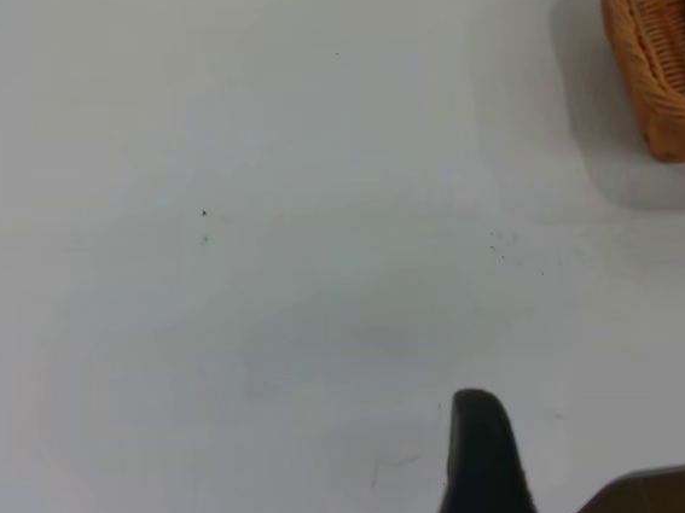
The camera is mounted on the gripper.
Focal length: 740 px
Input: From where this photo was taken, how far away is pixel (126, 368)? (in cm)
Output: 44.4cm
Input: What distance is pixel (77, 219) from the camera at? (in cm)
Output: 49.5cm
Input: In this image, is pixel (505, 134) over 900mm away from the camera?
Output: No
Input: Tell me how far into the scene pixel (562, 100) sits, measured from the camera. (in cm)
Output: 52.3cm
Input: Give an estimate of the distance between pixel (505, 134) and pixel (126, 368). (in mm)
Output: 293mm
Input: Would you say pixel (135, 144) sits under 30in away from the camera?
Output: Yes
